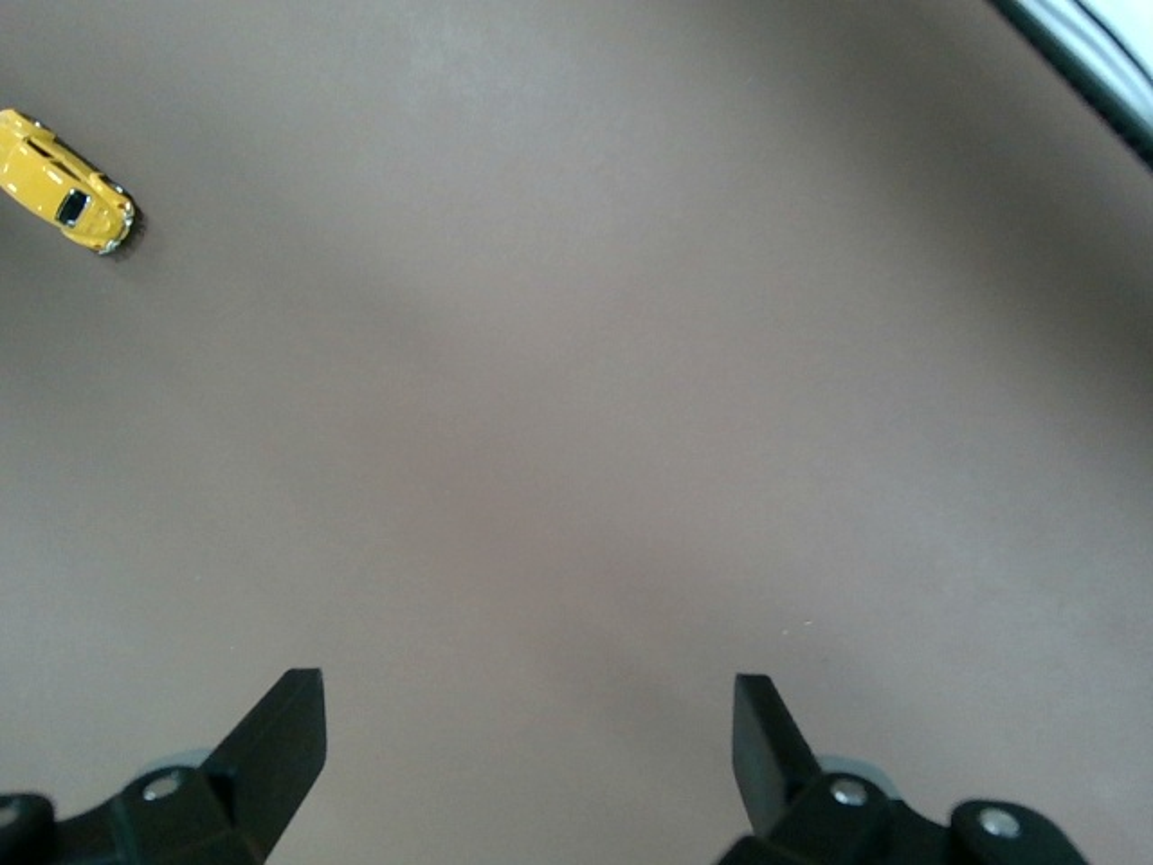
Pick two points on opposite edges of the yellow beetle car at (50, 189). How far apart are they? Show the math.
Physical size ≈ 4.7 cm
Endpoints: (33, 211), (78, 155)
Size in the image = √((78 - 33)² + (211 - 155)²) = 72 px
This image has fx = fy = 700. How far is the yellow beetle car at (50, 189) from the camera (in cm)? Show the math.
Distance from the camera = focal length × physical size / size in the image = 700 × 4.7 / 72 = 45.7 cm
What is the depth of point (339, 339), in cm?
47.0
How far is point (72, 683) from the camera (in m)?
0.52
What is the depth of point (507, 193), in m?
0.45
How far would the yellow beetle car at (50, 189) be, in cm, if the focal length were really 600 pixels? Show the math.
Distance from the camera = focal length × physical size / size in the image = 600 × 4.7 / 72 = 39.2 cm
